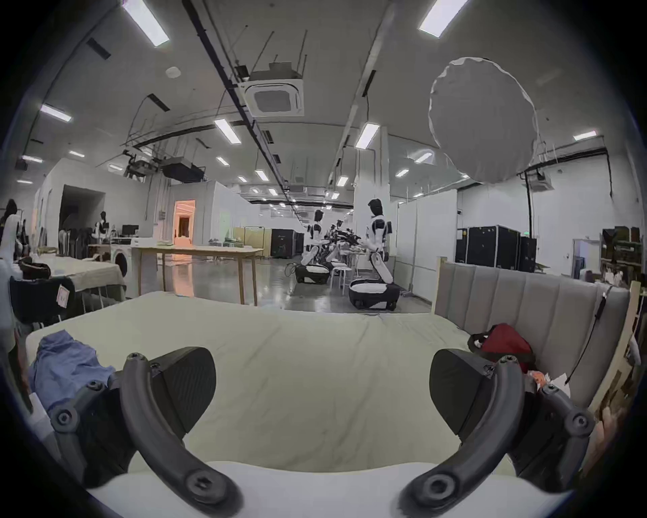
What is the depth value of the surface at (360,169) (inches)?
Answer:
225.7 in
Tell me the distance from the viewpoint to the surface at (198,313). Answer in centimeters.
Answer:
84.7 cm
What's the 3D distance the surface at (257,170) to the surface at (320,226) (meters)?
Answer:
4.483 m
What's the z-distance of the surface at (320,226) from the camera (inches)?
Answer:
152.0 in
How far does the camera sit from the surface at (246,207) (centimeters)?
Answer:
780.5 cm
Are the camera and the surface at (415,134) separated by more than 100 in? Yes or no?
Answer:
Yes
